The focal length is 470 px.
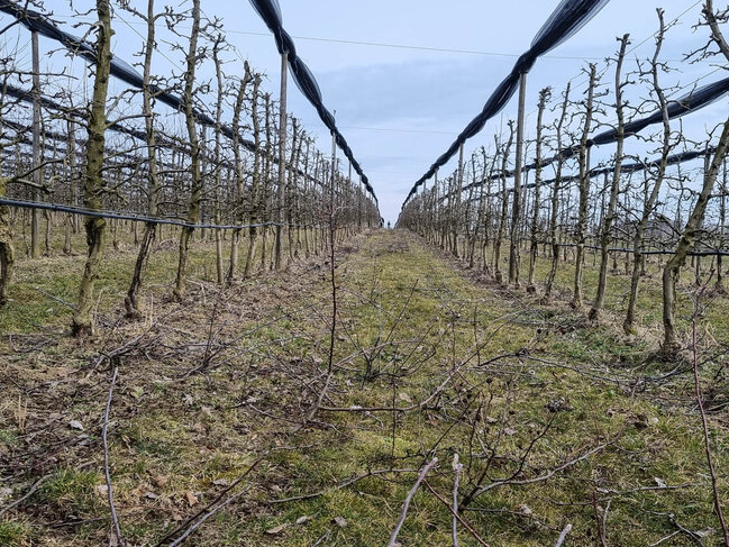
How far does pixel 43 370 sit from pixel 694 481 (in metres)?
6.27

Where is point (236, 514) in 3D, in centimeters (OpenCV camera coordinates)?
(-83, 158, 315)

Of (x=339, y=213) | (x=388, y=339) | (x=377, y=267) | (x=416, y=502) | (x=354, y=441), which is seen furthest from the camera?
(x=339, y=213)

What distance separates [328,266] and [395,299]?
7.40 metres

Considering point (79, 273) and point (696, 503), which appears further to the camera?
point (79, 273)

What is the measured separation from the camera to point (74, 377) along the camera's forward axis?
5008mm

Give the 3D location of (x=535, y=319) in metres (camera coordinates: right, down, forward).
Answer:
(3.53, 0.95, 9.56)

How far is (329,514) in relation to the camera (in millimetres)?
3191

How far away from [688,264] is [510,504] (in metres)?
29.4

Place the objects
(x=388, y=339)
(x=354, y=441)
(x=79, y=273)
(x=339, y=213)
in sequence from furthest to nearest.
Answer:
(x=339, y=213) > (x=79, y=273) > (x=388, y=339) > (x=354, y=441)

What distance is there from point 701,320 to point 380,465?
28.1 feet

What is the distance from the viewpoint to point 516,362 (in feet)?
21.1

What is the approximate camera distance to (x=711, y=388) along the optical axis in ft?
18.2

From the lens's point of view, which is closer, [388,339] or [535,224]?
[388,339]

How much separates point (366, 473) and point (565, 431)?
216 cm

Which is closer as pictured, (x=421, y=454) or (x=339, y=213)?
(x=421, y=454)

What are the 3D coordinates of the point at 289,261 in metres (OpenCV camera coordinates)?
(-2.56, -0.42, 16.56)

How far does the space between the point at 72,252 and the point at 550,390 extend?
17.1 metres

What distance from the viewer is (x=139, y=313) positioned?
7.66m

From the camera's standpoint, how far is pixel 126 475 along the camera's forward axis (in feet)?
11.3

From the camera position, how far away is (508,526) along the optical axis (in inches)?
123

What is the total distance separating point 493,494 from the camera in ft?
11.4

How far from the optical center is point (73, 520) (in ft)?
9.70
